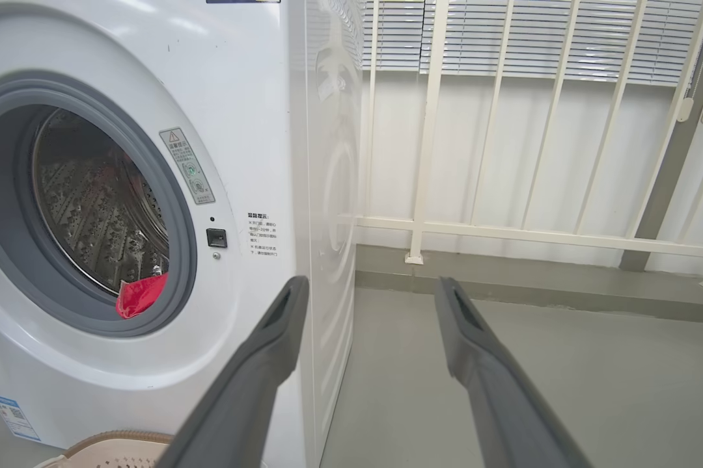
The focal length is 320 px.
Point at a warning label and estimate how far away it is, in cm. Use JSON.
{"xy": [172, 135], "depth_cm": 32.6}
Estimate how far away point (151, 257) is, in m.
0.713
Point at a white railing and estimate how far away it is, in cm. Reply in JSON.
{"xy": [649, 244], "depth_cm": 117.1}
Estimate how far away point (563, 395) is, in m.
0.710
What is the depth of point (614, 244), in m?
1.156
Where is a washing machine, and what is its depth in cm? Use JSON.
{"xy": [151, 116], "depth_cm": 32.1}
